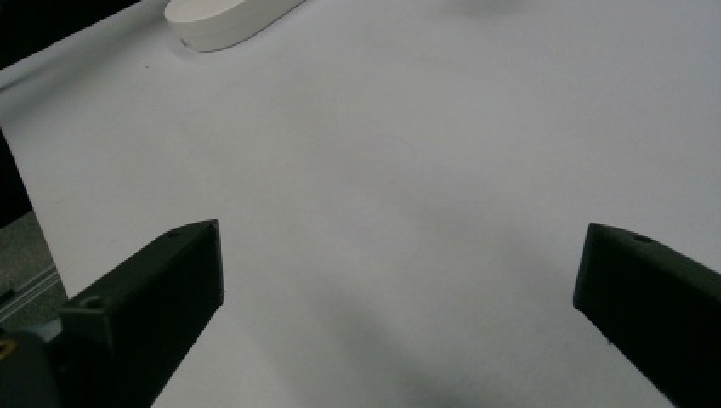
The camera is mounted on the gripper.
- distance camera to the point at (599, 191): 0.162 metres
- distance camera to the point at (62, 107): 0.346 metres
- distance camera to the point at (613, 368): 0.123 metres
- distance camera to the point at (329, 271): 0.172 metres
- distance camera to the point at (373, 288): 0.161 metres
